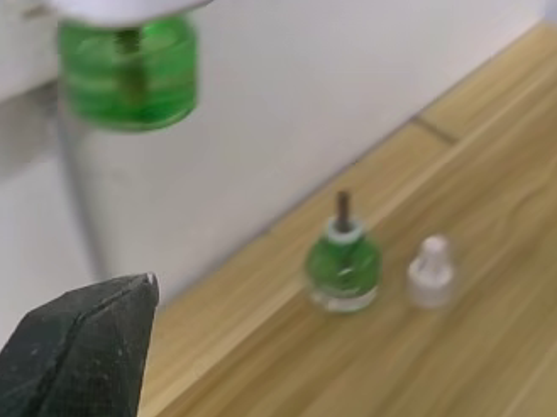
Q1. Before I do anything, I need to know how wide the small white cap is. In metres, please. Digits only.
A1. 0.027

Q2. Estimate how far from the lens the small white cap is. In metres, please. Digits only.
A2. 0.384

